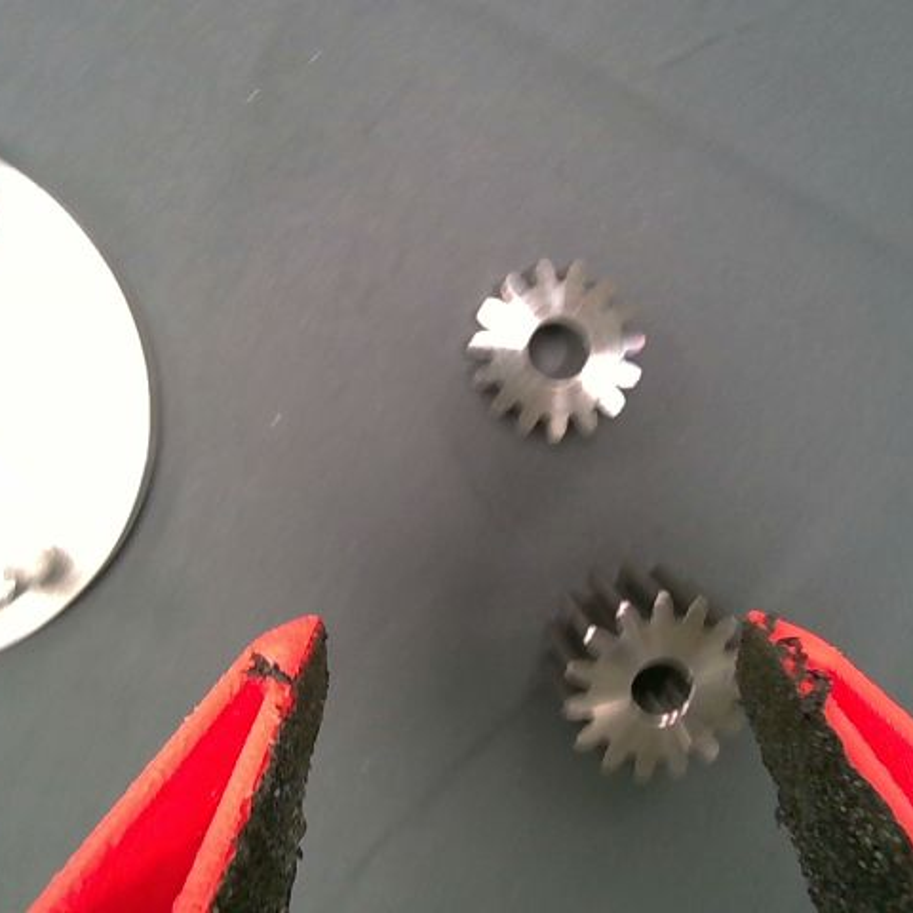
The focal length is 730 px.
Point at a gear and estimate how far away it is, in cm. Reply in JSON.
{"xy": [567, 305], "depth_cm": 19.5}
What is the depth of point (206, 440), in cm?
19.9
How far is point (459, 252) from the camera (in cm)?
19.8
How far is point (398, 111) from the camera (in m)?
0.191
